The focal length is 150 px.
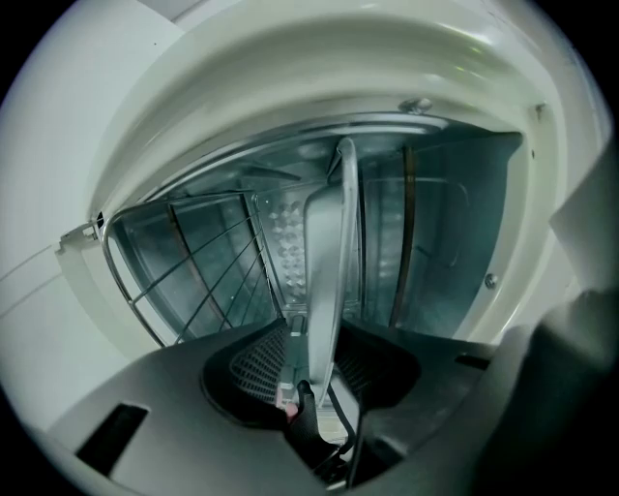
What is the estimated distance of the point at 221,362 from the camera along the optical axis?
45 mm

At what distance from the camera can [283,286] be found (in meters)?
0.354

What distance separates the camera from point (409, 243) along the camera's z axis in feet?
0.319

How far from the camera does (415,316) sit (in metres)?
0.103

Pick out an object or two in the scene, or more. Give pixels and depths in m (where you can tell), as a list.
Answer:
- tray (324,261)
- rack (192,275): 0.127 m

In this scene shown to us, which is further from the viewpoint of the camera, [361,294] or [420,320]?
[361,294]

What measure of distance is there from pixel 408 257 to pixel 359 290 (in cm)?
24.5

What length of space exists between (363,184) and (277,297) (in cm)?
31.5

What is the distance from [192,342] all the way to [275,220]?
9.99 inches

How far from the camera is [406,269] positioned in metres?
0.107

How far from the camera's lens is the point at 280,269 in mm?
334

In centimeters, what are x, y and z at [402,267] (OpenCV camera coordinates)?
(7.9, 1.6, 11.0)

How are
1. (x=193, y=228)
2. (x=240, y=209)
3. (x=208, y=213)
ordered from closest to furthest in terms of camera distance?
(x=193, y=228)
(x=208, y=213)
(x=240, y=209)

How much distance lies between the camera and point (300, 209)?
0.269 m

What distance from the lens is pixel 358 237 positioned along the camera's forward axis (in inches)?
10.70

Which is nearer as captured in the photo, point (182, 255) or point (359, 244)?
point (182, 255)

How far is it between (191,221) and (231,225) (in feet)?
0.264

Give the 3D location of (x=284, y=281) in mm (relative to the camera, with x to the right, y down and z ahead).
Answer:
(-58, 81, 348)
